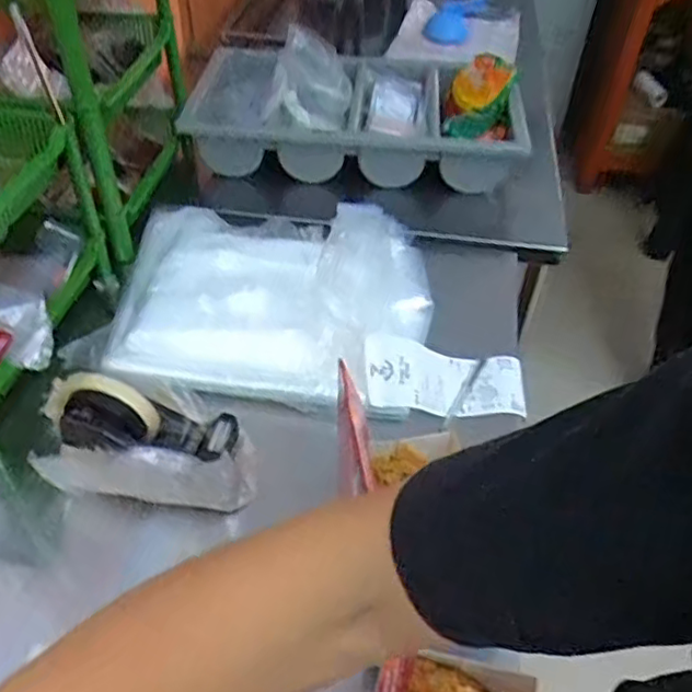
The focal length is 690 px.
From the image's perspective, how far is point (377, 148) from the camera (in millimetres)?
965

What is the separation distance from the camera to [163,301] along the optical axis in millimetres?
769

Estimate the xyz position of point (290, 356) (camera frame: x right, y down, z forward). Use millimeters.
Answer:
(-59, 11, 733)

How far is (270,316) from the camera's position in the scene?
2.447 feet

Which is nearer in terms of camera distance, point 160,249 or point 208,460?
point 208,460

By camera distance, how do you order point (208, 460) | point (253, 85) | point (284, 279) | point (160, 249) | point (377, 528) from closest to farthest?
point (377, 528) → point (208, 460) → point (284, 279) → point (160, 249) → point (253, 85)

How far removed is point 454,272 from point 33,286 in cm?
52.9

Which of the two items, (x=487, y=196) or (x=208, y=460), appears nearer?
(x=208, y=460)

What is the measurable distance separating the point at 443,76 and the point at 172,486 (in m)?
0.82

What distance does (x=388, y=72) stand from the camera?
1119mm

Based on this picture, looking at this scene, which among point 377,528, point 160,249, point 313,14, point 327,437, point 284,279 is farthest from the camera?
point 313,14

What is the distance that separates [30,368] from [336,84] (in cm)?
60.6

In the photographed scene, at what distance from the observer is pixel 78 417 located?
1.932ft

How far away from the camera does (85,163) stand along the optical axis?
0.78 meters

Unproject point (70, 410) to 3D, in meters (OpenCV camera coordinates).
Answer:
(-0.237, 0.055, 0.591)

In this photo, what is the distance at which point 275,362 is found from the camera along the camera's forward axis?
29.17 inches

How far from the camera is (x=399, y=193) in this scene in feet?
3.40

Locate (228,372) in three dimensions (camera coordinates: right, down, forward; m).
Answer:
(-0.121, 0.028, 0.707)

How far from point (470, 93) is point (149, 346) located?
64.0 centimetres

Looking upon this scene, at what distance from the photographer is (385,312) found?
78.7cm

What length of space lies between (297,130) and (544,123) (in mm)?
603

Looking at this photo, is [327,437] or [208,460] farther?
[327,437]

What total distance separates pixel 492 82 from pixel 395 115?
0.515 feet
